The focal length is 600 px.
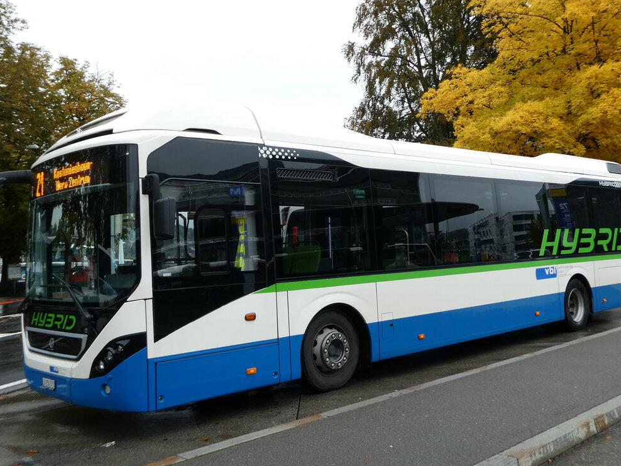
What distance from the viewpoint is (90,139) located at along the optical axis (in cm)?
609

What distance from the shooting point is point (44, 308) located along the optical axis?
6172 mm

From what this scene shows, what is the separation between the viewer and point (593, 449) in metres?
5.03

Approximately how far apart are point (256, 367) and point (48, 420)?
2.47m

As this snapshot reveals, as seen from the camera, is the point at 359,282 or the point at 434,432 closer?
the point at 434,432

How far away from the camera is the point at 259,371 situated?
248 inches

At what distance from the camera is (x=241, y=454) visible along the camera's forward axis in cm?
478

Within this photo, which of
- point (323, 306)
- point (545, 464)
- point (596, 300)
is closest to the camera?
point (545, 464)

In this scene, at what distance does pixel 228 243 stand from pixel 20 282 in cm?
3275

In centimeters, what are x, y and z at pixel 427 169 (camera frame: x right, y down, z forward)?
(165, -90, 845)

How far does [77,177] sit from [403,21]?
83.2 feet

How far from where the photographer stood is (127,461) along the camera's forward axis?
5126 millimetres

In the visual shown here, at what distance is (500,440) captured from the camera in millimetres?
4915

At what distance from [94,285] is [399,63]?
25.3 m

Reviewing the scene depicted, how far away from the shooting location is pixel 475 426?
530cm

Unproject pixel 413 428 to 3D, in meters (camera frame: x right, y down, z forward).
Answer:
(0.91, 1.72, 5.31)

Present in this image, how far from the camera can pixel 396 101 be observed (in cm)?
2927

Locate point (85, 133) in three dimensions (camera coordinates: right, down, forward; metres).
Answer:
(-2.33, -1.04, 6.23)

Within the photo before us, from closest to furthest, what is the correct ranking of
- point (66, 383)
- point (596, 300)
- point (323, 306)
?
point (66, 383)
point (323, 306)
point (596, 300)

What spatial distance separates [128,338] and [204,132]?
2215 millimetres

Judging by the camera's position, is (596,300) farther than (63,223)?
Yes

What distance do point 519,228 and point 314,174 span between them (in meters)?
4.45

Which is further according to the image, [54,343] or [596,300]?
[596,300]
